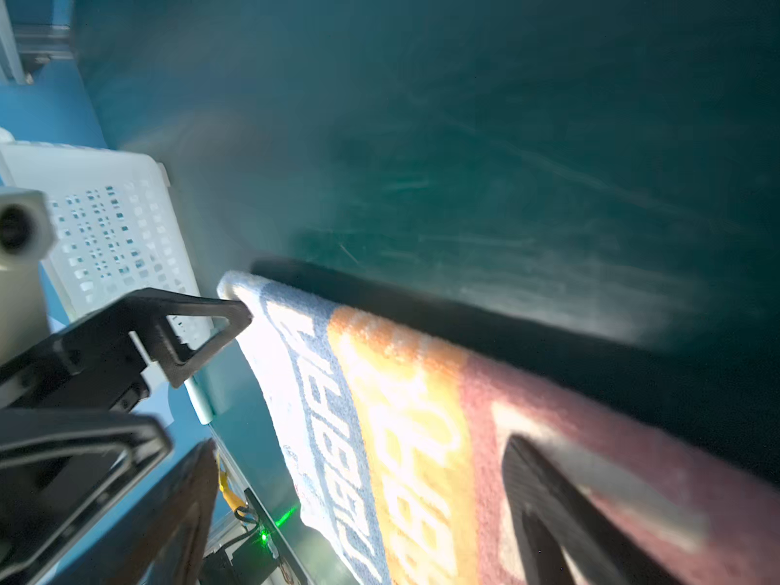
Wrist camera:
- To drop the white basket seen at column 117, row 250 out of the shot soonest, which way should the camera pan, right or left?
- right
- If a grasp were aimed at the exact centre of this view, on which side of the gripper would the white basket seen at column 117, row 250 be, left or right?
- left
